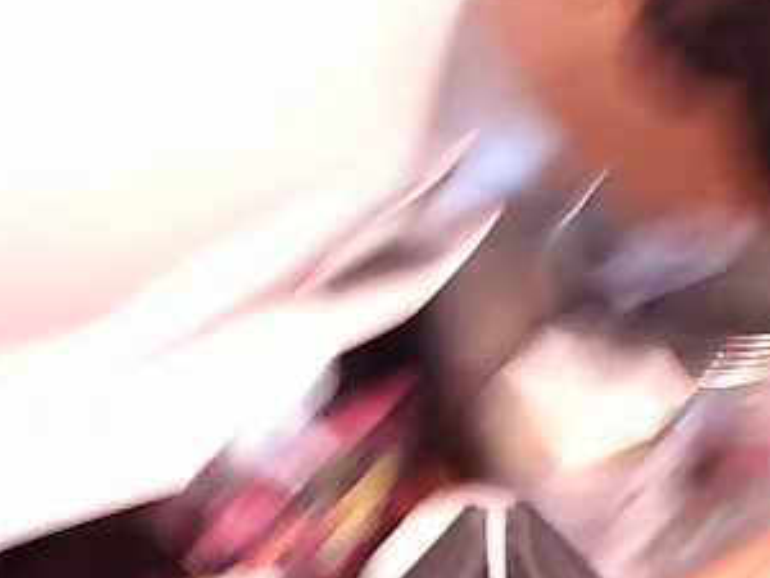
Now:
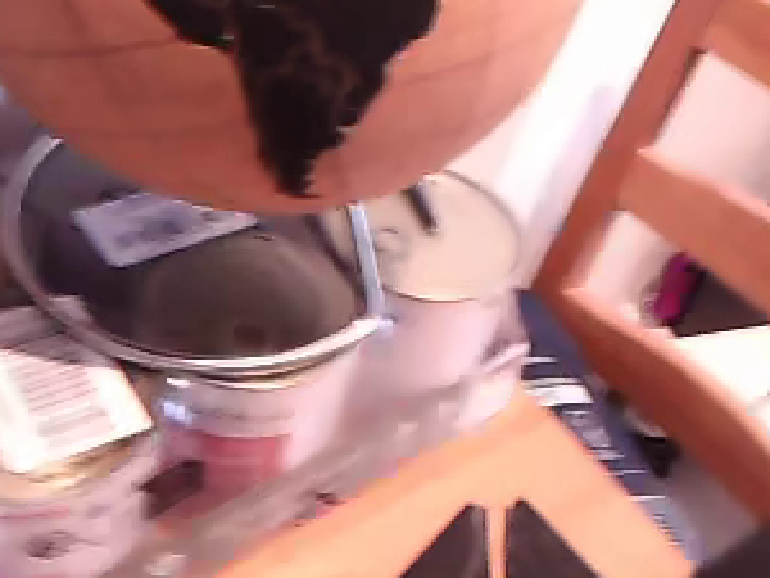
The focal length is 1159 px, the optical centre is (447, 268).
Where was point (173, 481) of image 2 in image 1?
[689, 479]
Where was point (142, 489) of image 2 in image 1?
[665, 484]
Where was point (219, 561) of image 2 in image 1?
[733, 555]
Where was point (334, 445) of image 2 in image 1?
out of view
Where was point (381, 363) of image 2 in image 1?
out of view
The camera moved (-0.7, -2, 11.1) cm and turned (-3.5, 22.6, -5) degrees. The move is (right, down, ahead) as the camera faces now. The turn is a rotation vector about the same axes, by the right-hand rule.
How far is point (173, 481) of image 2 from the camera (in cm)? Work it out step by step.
Match in image 1: (689, 479)
Lens distortion: small
Corrected for the turn = (689, 479) rotated by (3.5, -22.6, 5) degrees = (210, 406)
Shift in y = 406 - 481 = -75 px
Pixels from centre = 406 - 268 = 138 px
Depth = (focal length · move down - pixels from centre · move ahead) / shift = (1159 · (-2) - 138 · 11.1) / (-75) = (-2318 - 1531.8) / (-75) = -3849.8 / (-75) = 51.3 cm
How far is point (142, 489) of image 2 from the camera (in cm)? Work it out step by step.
Match in image 1: (665, 484)
Lens distortion: small
Corrected for the turn = (665, 484) rotated by (3.5, -22.6, 5) degrees = (186, 410)
Shift in y = 410 - 489 = -79 px
Pixels from centre = 410 - 268 = 142 px
Depth = (focal length · move down - pixels from centre · move ahead) / shift = (1159 · (-2) - 142 · 11.1) / (-79) = (-2318 - 1576.2) / (-79) = -3894.2 / (-79) = 49.3 cm
